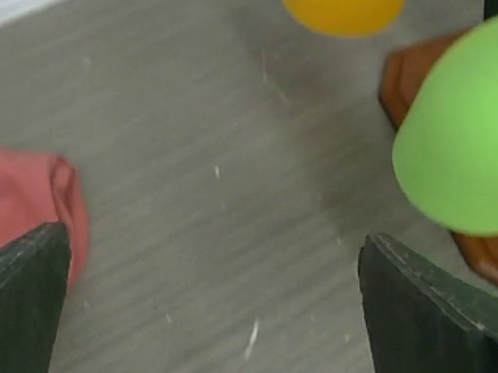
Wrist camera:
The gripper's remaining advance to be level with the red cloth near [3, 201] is 6.3 in.
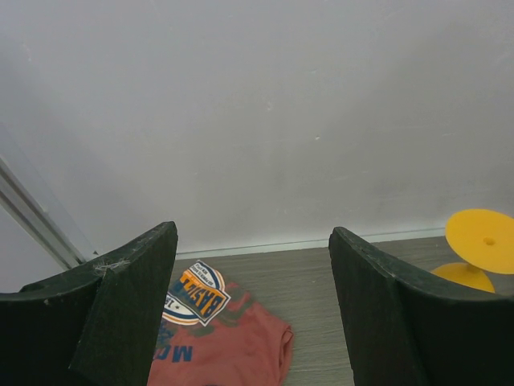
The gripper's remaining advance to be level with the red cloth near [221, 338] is 2.1 in.
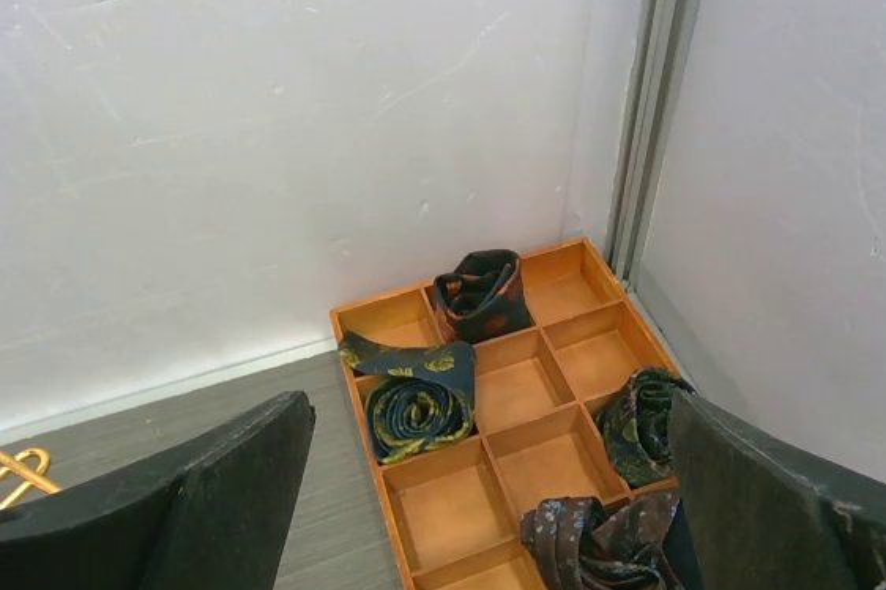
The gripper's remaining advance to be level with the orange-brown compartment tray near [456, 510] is 4.9 in.
